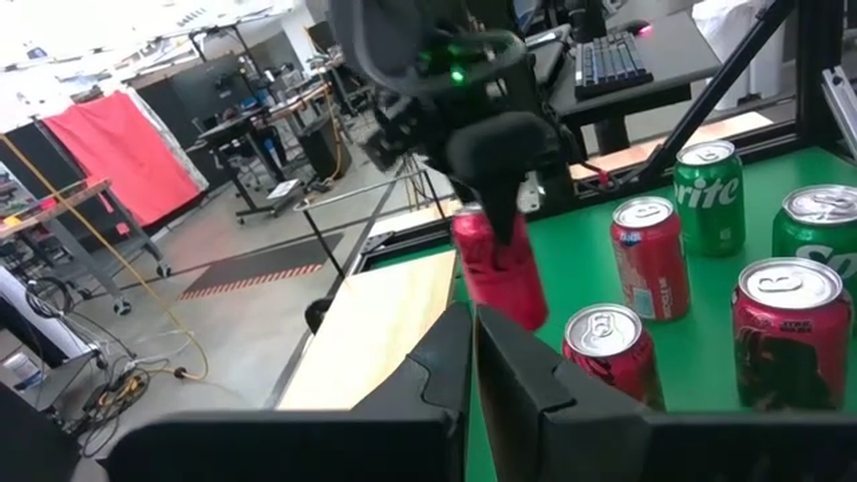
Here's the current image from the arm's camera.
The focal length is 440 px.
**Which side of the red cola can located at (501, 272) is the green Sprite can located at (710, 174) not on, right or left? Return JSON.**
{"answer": "left"}

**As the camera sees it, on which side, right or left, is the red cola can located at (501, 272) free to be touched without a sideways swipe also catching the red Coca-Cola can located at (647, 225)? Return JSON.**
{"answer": "left"}

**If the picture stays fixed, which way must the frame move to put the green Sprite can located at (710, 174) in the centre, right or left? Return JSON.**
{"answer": "right"}

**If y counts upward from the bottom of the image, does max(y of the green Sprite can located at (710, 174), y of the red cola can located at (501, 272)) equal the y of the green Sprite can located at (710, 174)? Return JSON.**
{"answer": "yes"}

